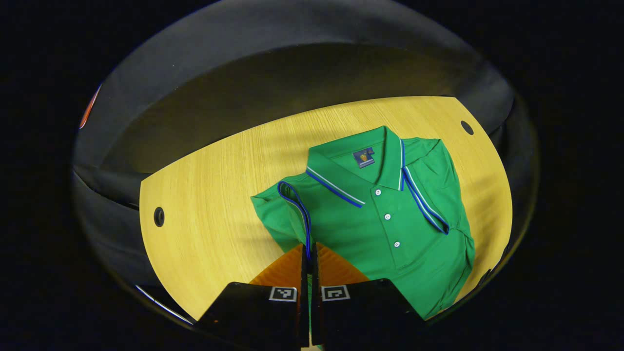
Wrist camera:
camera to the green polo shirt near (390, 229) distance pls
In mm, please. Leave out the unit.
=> 189
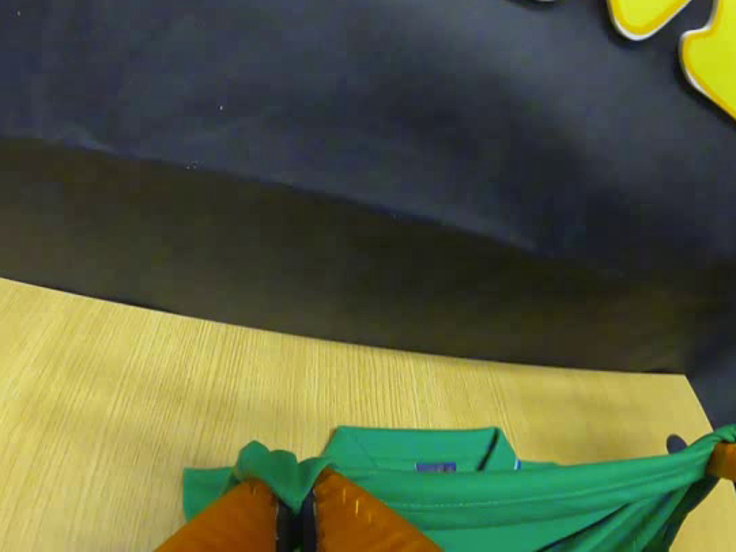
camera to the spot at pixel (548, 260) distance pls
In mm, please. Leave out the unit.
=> 295
